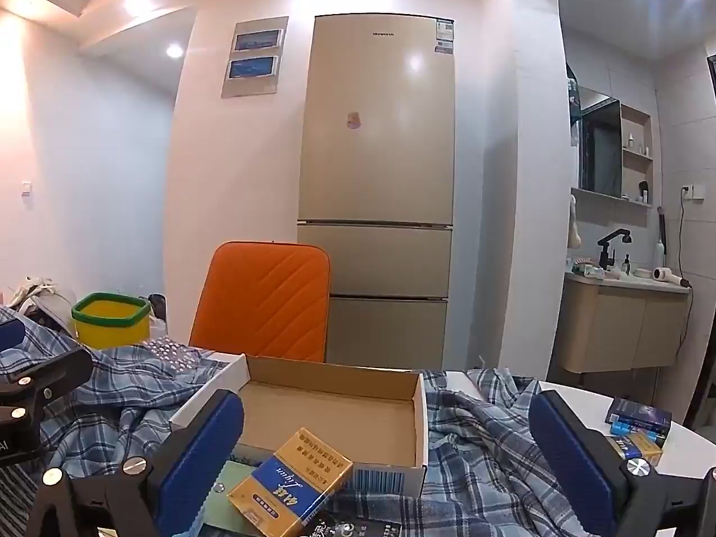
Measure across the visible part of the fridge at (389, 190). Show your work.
Physical size: about 50.7 cm
Endpoints: (300, 187), (452, 193)
Size in pixels = sqrt((452 - 300)^2 + (193 - 187)^2) = 152 px
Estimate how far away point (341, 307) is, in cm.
116.1
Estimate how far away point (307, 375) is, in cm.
43.3
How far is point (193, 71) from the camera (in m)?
1.430
